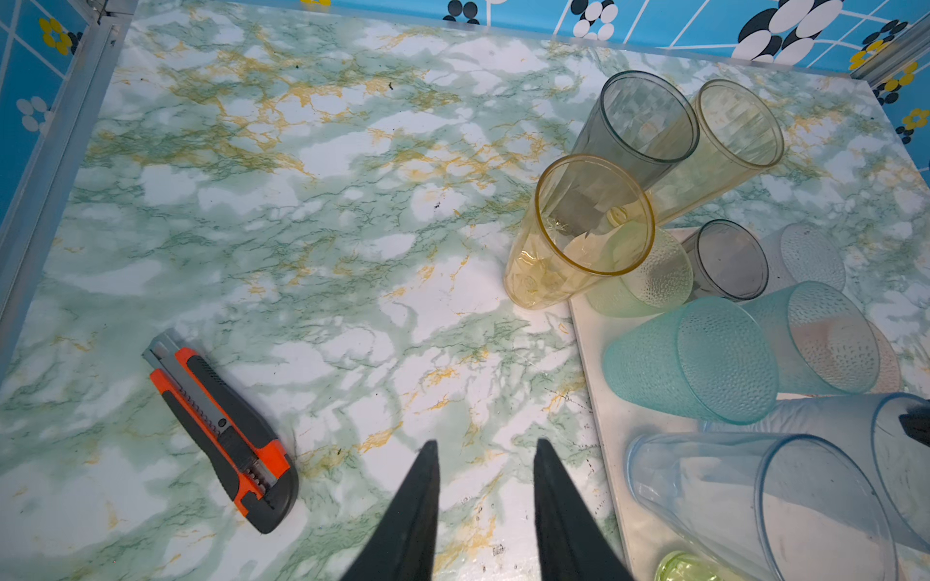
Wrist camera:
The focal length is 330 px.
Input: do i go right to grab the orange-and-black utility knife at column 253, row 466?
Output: No.
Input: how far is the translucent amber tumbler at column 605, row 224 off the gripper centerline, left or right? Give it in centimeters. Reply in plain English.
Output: Taken left-right from the claw, the translucent amber tumbler at column 605, row 224 is located 10.0 centimeters right.
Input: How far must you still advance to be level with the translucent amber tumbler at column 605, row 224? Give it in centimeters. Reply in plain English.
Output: Depth-wise, along the approach, the translucent amber tumbler at column 605, row 224 lies in front of the fingers by 18.8 centimeters.
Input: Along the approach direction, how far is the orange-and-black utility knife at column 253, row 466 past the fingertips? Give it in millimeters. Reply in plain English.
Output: The orange-and-black utility knife at column 253, row 466 lies ahead of the gripper tips, along the gripper axis, by 94 millimeters.
